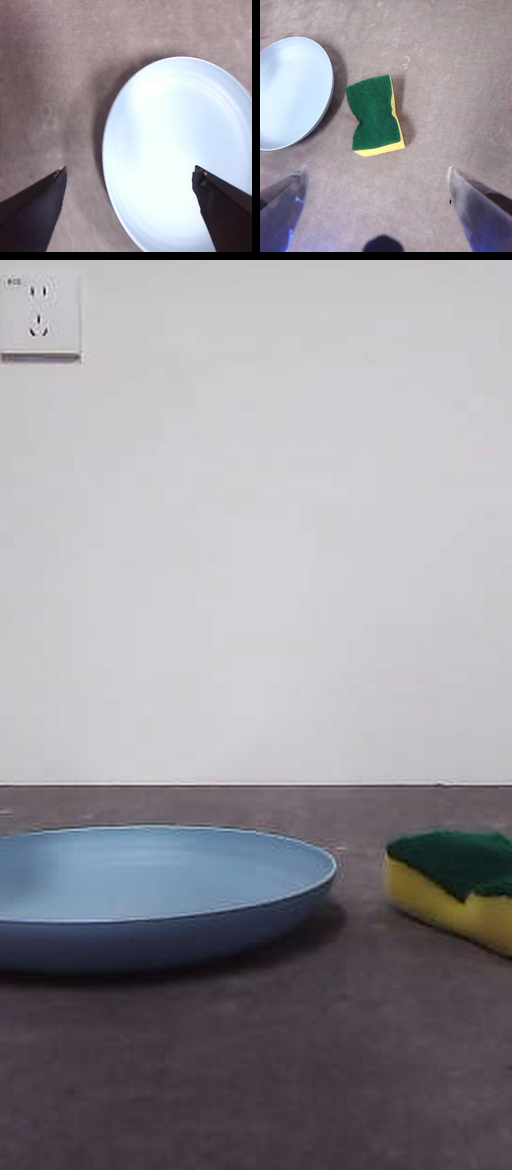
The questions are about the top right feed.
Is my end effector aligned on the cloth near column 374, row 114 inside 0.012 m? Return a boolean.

False

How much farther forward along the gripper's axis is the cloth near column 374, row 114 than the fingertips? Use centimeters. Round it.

19 cm.

